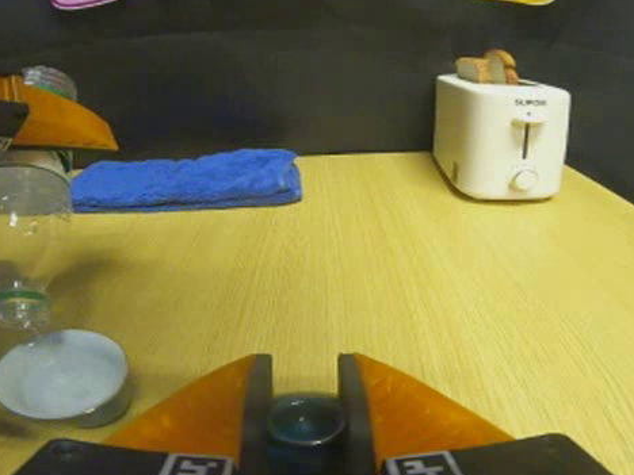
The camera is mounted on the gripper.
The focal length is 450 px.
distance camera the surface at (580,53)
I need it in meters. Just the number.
0.577
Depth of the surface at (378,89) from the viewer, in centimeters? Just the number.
62.9
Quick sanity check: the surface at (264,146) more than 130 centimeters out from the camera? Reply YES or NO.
NO.
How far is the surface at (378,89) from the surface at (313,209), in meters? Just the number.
0.259
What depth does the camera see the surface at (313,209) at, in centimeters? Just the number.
53.1
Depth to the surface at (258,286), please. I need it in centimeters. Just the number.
37.6
